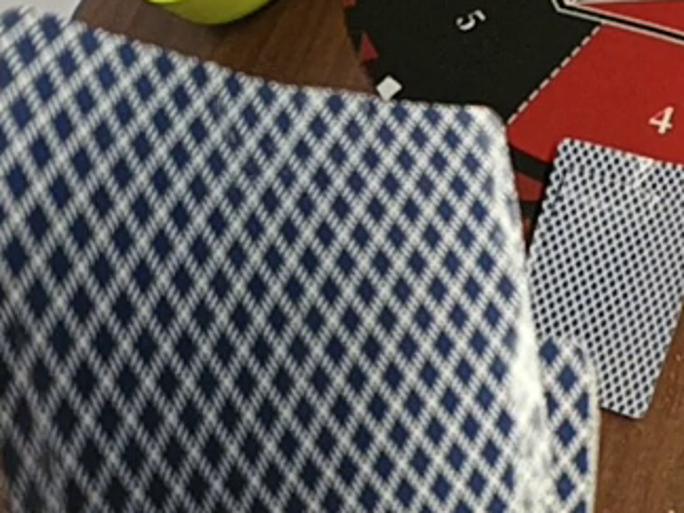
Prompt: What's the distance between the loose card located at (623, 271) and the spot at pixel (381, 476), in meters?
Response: 0.215

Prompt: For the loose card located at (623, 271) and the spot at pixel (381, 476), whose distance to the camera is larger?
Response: loose card located at (623, 271)

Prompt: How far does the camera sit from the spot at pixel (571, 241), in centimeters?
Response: 26.3

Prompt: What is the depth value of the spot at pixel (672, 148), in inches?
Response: 10.4

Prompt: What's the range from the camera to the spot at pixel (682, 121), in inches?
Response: 10.5

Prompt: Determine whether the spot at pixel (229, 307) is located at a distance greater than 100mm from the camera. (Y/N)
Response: N

